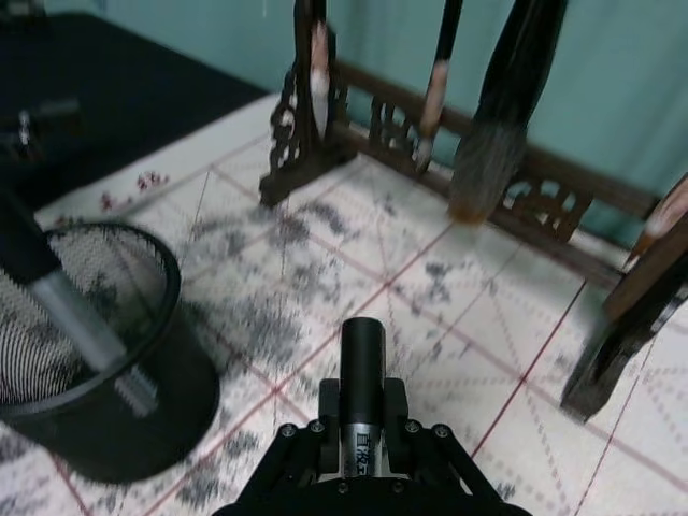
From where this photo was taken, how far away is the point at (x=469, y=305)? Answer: 27.2 cm.
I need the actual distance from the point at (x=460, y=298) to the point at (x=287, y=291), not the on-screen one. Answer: 11.3 cm.
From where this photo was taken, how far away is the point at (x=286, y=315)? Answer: 26.6 cm.
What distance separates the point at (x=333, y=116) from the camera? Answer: 29.9 cm.
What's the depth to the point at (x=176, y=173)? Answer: 36.0 cm.
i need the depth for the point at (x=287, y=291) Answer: 27.7 cm.
